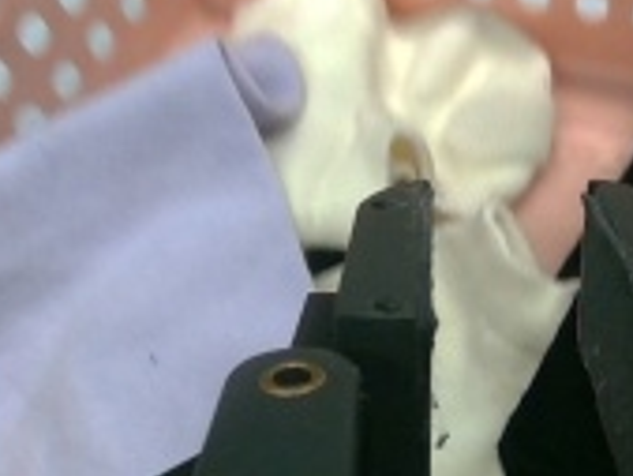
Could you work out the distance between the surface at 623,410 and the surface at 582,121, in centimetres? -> About 13 centimetres apart.
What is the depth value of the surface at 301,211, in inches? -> It's roughly 7 inches from the lens.
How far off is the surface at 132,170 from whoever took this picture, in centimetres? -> I'd estimate 18 centimetres.
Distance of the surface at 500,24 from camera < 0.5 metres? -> yes
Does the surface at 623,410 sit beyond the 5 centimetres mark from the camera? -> yes
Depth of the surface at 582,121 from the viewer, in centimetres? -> It's 20 centimetres away.
